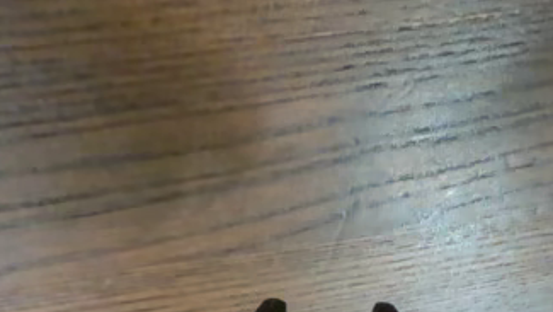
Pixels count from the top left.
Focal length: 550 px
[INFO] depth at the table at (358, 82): 10.1 cm.
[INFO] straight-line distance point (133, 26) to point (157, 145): 2.2 cm.
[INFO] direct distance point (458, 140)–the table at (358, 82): 2.8 cm.
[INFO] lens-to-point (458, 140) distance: 11.3 cm.
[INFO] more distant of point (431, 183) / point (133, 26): Point (431, 183).
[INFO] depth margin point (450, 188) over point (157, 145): 2.0 cm.
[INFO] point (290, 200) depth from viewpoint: 11.3 cm.
